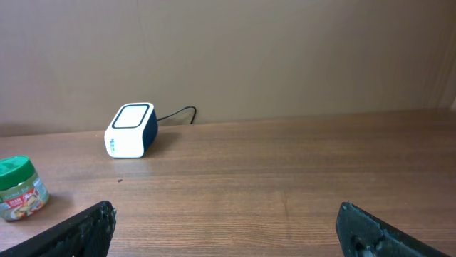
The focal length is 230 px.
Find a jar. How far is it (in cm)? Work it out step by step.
Pixel: (21, 189)
Opposite edges: (24, 155), (24, 216)
Apparent size = 216 - 155 = 61 px
True size: about 9.6 cm
Distance = focal length * true size / apparent size = 230 * 9.6 / 61 = 36.2 cm
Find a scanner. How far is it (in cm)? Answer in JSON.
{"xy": [131, 131], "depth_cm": 49.0}
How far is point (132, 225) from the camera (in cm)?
33.7
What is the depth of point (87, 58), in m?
0.591
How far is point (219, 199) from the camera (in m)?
0.371
